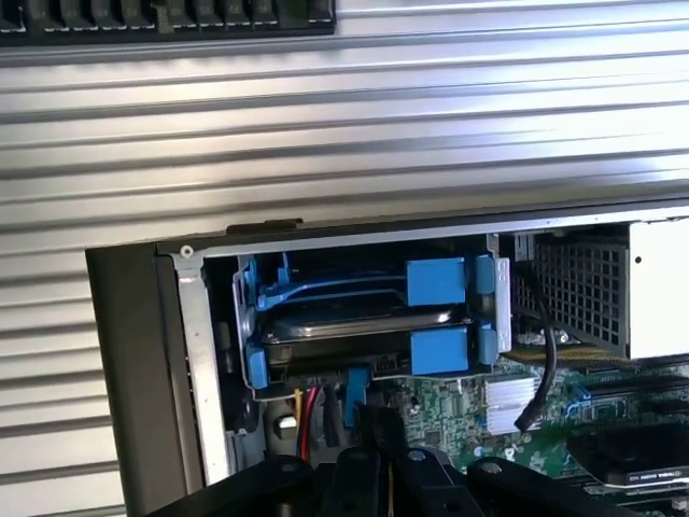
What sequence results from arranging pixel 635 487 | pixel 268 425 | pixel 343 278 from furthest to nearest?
pixel 635 487 → pixel 268 425 → pixel 343 278

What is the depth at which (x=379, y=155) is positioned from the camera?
1.122ft

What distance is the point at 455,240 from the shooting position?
19.6cm

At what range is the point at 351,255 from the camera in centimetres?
23.0

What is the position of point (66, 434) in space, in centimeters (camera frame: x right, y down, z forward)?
(-23.0, 14.2, 34.7)

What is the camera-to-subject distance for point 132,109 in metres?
0.32

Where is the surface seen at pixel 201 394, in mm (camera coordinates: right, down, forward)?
(-59, 54, 175)

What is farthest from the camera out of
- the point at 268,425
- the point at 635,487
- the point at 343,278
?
the point at 635,487

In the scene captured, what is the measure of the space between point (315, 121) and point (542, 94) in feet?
0.62

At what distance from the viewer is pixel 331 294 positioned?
0.22 m

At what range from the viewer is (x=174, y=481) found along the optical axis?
177 mm

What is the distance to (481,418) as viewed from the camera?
1.137 feet

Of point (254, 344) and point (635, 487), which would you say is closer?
point (254, 344)

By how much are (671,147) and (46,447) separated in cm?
58.4

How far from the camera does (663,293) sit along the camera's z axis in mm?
190

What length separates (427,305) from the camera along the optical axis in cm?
20.5

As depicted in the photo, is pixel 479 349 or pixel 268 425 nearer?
pixel 479 349

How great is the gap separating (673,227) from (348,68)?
246 millimetres

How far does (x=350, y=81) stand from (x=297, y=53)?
0.05 m

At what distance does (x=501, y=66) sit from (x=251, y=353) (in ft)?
1.00

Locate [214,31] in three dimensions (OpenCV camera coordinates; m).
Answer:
(-0.093, -0.167, 0.303)

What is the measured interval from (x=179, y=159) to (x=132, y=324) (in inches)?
7.76

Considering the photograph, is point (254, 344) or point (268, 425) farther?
point (268, 425)
